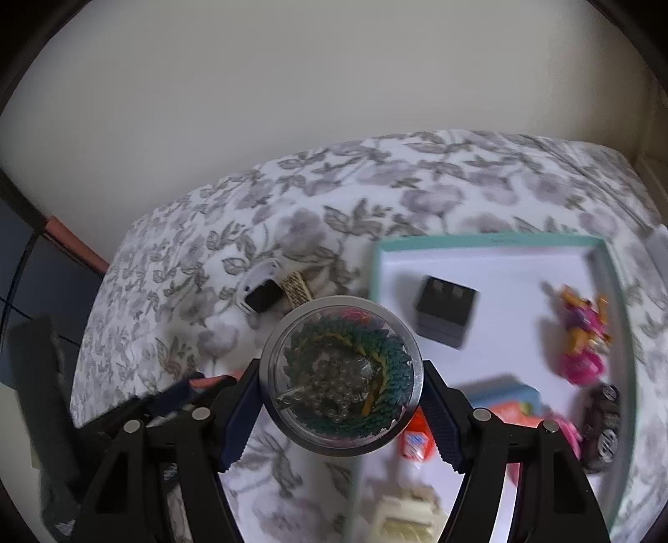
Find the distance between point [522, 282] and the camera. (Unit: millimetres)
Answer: 183
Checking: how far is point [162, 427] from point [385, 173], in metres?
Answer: 0.327
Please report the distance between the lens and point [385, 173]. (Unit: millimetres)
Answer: 295
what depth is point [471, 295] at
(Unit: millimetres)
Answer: 148
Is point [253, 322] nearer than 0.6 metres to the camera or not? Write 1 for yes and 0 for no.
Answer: 1
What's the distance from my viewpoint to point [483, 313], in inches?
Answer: 7.3
